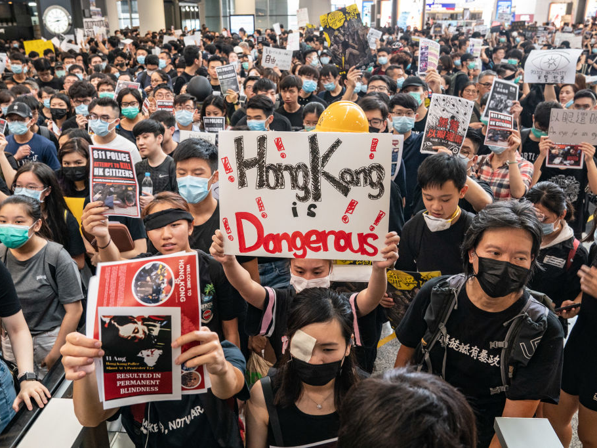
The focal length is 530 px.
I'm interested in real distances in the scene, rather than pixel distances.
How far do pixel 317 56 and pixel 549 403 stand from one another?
10.9 m

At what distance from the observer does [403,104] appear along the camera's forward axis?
4.84m

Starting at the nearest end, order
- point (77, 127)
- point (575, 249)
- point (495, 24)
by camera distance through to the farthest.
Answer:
point (575, 249)
point (77, 127)
point (495, 24)

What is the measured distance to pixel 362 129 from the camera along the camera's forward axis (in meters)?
3.66

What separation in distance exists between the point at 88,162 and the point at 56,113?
3.31 m

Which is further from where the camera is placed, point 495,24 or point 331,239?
point 495,24

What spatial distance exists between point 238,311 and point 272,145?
2.95 ft

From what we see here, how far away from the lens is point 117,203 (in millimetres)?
2928

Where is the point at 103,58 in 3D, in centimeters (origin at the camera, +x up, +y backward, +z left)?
(411, -1304, 482)

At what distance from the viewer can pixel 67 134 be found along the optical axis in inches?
196

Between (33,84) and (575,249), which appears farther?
(33,84)

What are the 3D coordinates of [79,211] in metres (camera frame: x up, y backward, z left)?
(0.09, -4.00, 1.66)

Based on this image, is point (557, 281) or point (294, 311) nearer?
point (294, 311)

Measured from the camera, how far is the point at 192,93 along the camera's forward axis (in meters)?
7.59

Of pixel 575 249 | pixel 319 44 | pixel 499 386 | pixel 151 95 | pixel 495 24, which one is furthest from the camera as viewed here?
pixel 495 24

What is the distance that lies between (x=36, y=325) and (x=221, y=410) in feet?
5.38

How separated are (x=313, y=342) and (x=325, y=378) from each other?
0.47ft

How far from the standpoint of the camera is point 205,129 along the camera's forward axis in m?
5.87

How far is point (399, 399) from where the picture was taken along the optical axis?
1209 millimetres

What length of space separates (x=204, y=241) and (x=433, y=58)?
648 centimetres

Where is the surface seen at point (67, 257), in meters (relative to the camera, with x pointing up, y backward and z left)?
(-0.20, -3.14, 1.38)

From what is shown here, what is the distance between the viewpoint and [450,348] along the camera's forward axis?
2146 millimetres

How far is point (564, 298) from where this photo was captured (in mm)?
3311
